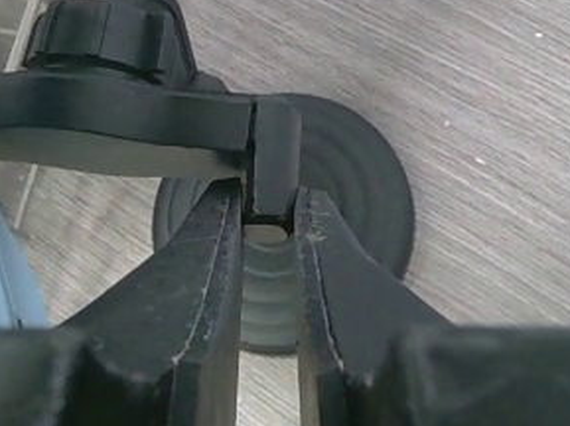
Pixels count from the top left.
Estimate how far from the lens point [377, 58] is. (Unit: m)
0.346 meters
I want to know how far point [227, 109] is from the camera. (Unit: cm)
13.1 centimeters
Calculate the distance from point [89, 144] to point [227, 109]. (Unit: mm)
24 millimeters
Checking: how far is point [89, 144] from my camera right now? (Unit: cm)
13.0 centimeters
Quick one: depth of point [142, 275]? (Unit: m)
0.099 meters
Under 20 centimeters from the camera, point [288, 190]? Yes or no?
yes
